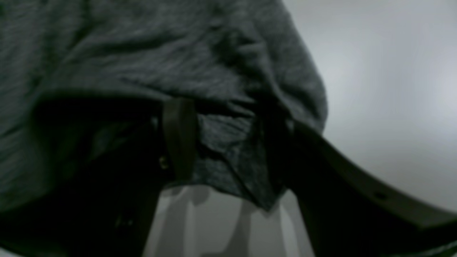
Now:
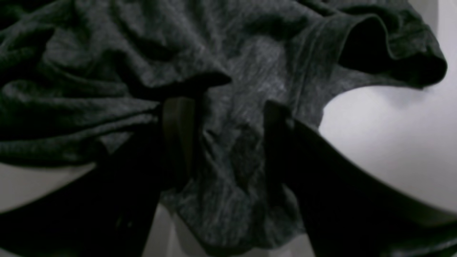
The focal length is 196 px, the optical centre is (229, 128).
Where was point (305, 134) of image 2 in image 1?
on the gripper
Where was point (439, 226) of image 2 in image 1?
on the gripper
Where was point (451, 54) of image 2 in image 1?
out of view
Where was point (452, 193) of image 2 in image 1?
out of view
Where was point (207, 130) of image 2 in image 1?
moved
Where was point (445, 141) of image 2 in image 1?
out of view
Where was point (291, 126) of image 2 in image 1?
on the gripper
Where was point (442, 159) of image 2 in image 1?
out of view
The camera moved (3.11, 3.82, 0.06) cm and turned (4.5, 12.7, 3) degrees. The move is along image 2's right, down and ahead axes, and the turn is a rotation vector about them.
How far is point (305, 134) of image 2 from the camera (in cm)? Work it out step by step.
Match in image 1: it moves with the camera, so can't triangulate
Estimated depth ≈ 7.9 cm
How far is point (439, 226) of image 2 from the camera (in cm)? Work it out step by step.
Match in image 1: it moves with the camera, so can't triangulate
Estimated depth ≈ 4.0 cm
